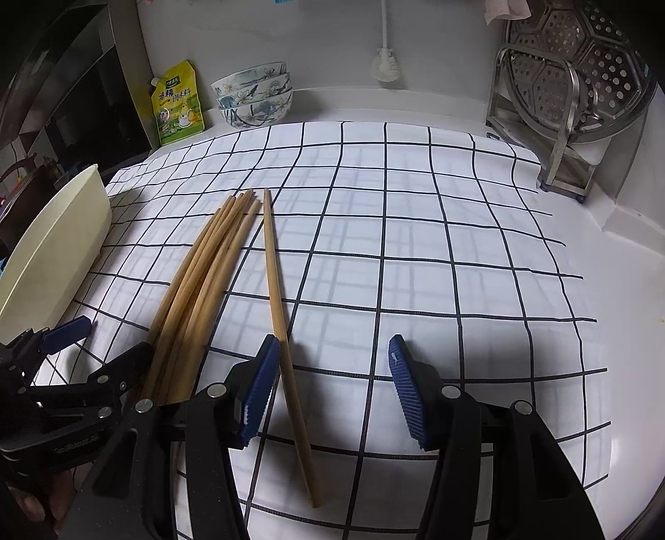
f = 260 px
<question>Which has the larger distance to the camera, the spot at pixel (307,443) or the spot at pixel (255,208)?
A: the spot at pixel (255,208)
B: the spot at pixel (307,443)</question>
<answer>A</answer>
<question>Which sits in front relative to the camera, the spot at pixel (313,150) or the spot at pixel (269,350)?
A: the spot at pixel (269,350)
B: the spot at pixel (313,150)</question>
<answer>A</answer>
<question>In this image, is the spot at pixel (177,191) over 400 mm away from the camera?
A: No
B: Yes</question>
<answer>A</answer>
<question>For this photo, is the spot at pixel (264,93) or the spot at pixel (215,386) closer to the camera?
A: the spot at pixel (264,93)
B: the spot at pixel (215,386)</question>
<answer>B</answer>
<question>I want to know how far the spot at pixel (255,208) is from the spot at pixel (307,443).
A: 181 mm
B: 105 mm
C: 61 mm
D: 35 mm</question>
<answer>A</answer>
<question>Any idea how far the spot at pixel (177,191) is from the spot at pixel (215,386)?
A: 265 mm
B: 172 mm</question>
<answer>A</answer>
